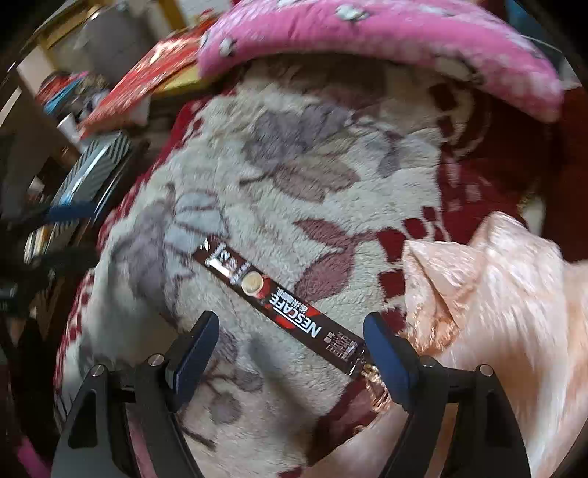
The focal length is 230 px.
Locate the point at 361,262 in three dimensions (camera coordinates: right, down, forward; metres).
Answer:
(0.052, 0.006, 0.159)

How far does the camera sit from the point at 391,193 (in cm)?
18.1

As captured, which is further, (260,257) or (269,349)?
(260,257)

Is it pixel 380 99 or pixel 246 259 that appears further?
pixel 380 99

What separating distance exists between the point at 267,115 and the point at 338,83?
9.4 centimetres

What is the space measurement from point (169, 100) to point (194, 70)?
0.10 m

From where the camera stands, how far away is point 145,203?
216mm

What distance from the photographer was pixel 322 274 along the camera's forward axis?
15.7cm

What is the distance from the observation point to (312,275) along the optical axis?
15.8cm

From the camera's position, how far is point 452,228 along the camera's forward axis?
0.541 ft

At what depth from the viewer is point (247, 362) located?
0.438 ft

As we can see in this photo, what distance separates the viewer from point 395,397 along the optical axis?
6.7cm

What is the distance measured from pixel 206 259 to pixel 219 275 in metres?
0.02

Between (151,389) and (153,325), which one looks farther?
(153,325)

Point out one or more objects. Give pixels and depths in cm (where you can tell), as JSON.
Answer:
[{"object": "plush floral blanket", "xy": [331, 191], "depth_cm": 18.6}, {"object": "coffee stick", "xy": [283, 309], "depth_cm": 14.9}, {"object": "peach satin cloth", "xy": [496, 313]}]

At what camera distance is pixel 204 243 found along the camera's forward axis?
0.18 metres

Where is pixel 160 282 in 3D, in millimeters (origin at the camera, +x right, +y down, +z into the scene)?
(-104, 23, 158)

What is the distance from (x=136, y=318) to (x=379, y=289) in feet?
0.65
